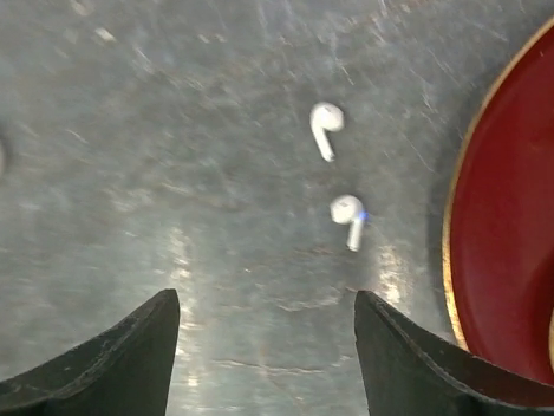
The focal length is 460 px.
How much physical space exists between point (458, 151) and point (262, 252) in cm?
12.8

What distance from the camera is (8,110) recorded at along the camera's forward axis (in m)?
0.30

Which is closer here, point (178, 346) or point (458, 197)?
point (458, 197)

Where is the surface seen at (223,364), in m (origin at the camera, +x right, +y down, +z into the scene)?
(-0.033, 0.098, 0.282)

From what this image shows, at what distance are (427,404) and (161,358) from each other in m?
0.07

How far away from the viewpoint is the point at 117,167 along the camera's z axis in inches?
11.53

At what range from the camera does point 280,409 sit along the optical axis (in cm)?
27.7

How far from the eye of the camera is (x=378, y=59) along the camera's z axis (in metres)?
0.27

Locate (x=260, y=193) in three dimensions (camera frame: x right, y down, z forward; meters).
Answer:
(-0.010, -0.009, 0.281)

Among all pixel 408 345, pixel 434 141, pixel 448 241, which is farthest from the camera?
pixel 434 141

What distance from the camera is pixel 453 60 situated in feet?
0.88

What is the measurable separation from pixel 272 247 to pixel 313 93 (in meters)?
0.10

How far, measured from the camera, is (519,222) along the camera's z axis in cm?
25.7

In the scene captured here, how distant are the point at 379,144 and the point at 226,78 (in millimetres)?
101

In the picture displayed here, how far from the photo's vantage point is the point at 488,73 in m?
0.27

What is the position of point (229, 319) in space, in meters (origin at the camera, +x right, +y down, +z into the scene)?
(-0.029, 0.069, 0.282)

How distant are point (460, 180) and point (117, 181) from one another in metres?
0.20

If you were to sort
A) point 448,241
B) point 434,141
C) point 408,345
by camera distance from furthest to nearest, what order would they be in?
1. point 434,141
2. point 448,241
3. point 408,345

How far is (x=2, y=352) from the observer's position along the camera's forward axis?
0.30 meters

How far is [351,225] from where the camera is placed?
0.27m

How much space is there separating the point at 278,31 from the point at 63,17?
0.14 meters

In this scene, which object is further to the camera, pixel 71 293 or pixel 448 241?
pixel 71 293
